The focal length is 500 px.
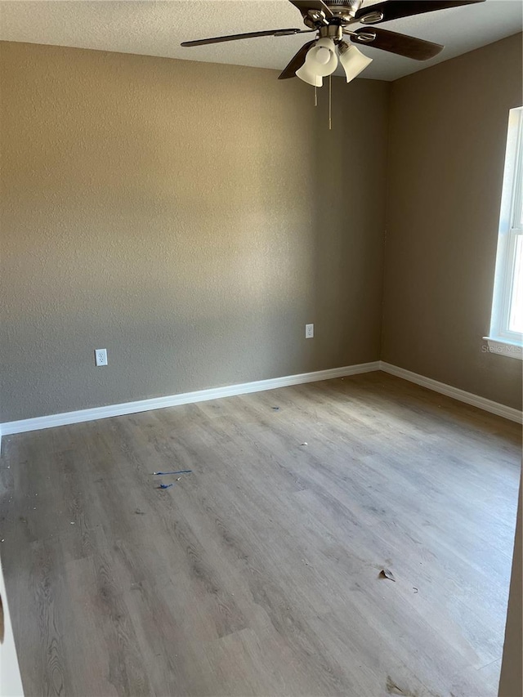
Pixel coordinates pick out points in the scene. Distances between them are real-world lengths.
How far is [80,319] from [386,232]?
2685 millimetres

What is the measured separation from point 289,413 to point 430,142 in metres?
2.34

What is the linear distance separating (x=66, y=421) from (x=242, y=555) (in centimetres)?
194

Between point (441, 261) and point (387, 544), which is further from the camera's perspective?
point (441, 261)

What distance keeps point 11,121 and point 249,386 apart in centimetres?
246

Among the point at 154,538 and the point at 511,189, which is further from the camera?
the point at 511,189

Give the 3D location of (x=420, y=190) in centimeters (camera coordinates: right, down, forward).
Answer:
(127, -126, 399)

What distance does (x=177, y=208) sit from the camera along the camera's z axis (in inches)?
142

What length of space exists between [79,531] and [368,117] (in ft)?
12.3

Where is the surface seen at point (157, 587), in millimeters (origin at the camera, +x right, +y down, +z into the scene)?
(-400, 918, 1910)

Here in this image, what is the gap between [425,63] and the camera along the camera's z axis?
366cm

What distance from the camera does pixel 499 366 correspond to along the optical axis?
11.5 ft

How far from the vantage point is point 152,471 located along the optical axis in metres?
2.82

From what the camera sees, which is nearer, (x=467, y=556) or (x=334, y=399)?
(x=467, y=556)

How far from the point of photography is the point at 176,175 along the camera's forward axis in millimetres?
3551

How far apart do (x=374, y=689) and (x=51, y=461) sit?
7.16ft

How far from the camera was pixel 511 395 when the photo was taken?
342 cm

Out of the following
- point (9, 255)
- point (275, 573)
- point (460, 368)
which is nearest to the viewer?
point (275, 573)

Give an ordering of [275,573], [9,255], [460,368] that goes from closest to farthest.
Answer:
1. [275,573]
2. [9,255]
3. [460,368]

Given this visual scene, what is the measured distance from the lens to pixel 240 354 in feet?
13.2

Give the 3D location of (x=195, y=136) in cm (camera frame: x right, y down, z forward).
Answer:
(-47, -151, 356)

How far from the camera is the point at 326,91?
393 cm

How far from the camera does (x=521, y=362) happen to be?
332 centimetres
